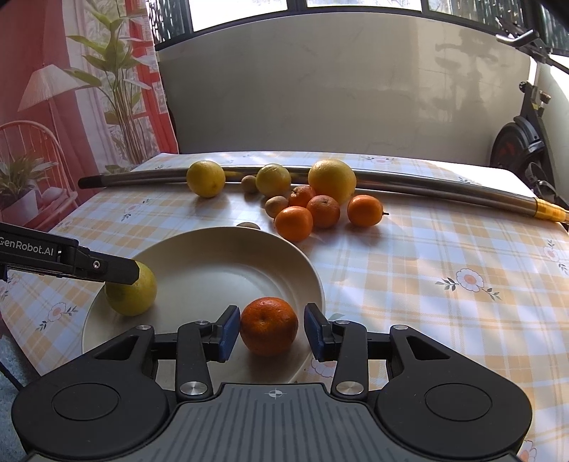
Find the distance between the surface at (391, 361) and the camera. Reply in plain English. 3.0 inches or so.
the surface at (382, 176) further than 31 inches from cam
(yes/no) No.
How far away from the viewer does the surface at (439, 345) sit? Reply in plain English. Somewhere near 2.8 inches.
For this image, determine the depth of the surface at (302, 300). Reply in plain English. About 8.0 inches from the camera.
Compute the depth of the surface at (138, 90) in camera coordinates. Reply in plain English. It's 32.6 inches away.
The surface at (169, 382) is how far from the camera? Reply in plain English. Roughly 5.8 inches from the viewpoint.
